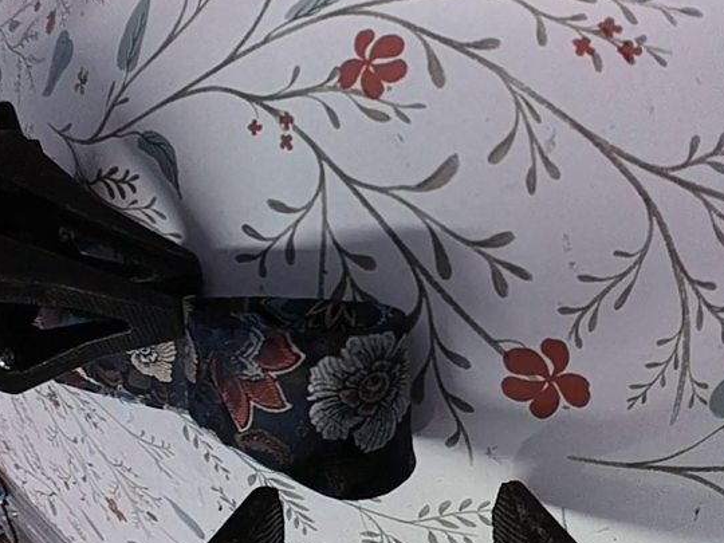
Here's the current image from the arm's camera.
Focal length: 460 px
The estimated depth of point (232,193) from the camera is 11.6 centimeters.
Looking through the camera, point (693,130) is about 6.4 centimeters away.
Measured in 3D, the distance from point (232,193) to point (693,130) is 10.7 centimeters.
From the viewpoint of this photo, point (420,366) is 10.1 centimeters away.
